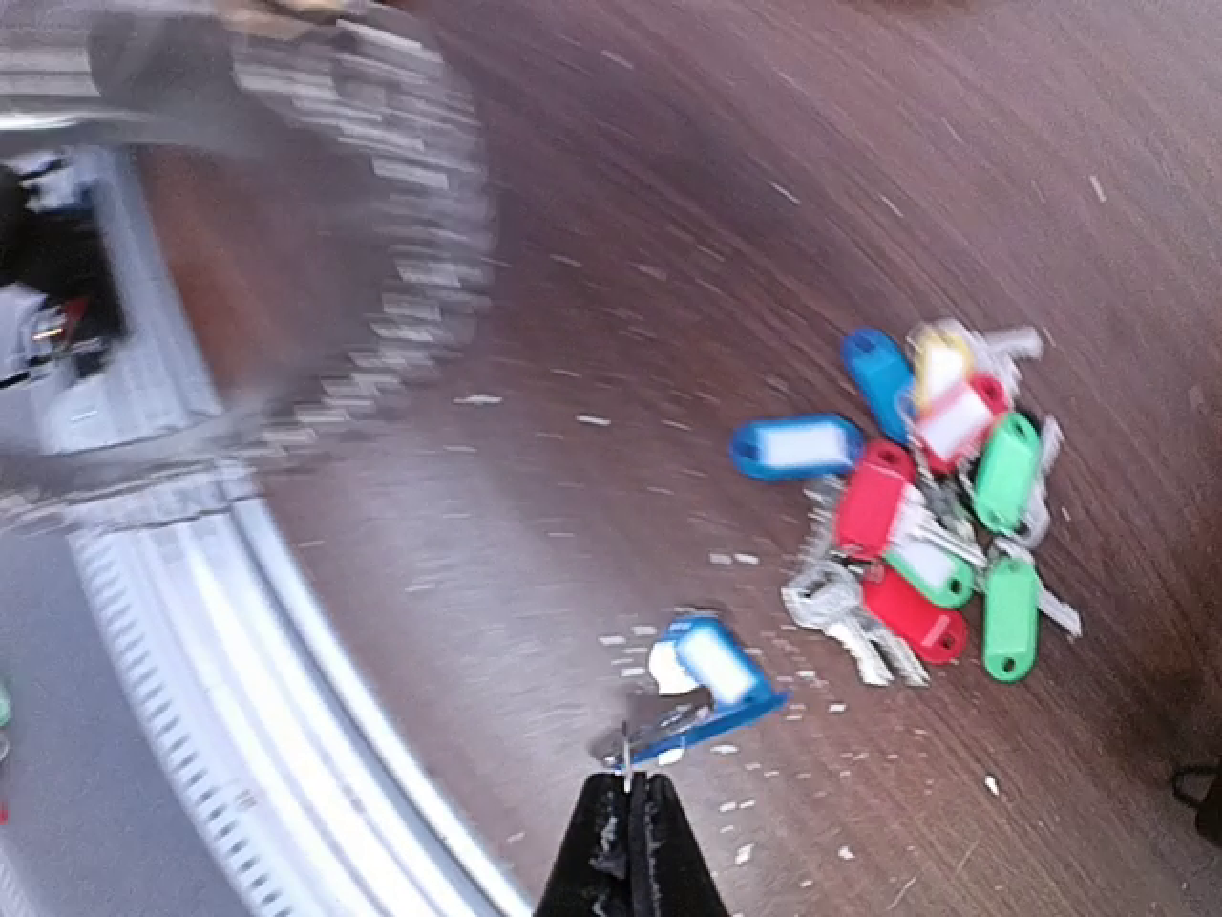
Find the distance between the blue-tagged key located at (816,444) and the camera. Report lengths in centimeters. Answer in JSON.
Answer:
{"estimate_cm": 24.0}
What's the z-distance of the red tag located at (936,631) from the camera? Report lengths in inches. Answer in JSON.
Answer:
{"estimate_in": 8.6}
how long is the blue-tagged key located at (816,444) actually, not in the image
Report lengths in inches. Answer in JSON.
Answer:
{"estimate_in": 2.0}
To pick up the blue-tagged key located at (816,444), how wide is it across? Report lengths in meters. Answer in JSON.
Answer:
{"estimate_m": 0.023}
